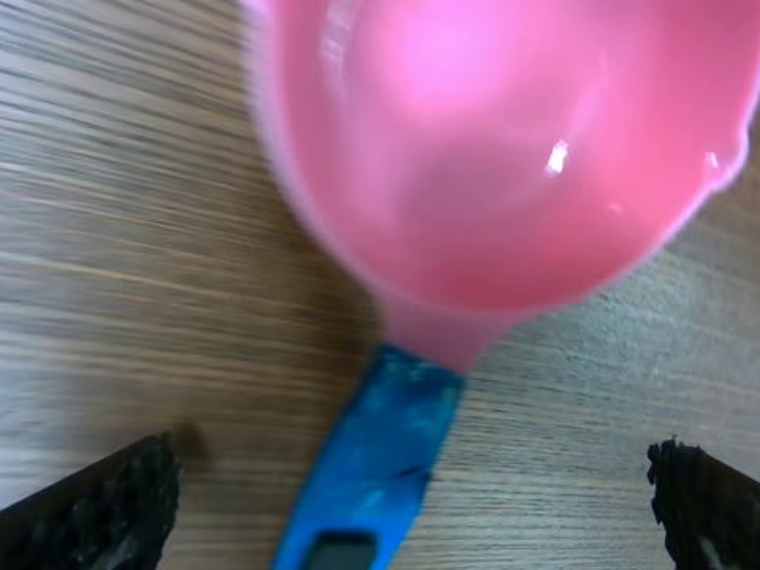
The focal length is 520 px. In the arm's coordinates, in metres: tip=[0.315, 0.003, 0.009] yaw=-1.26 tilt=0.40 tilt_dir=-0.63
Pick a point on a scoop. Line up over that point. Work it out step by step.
Scoop: at (505, 135)
Spot straight below the gripper: (391, 415)
Gap right in the image ≈ 0.023 m
Gap up in the image ≈ 0.061 m
Image right, in the arm's axes = (cos(yaw), sin(yaw)) = (cos(-1.26), sin(-1.26)) = (0.306, -0.952)
Image up, in the arm's axes = (-sin(yaw), cos(yaw)) = (0.952, 0.306)
Move = gap right · image right + gap up · image up = 0.023 · (0.306, -0.952) + 0.061 · (0.952, 0.306) = (0.065, -0.003) m
Goal = tip + move = (0.315, 0.003) + (0.065, -0.003) = (0.380, 0.000) m
Distance to move = √(0.065² + (-0.003)²) = 0.065 m
Lined up to begin with (within 0.02 m)? 0.065 ≥ 0.02, so no
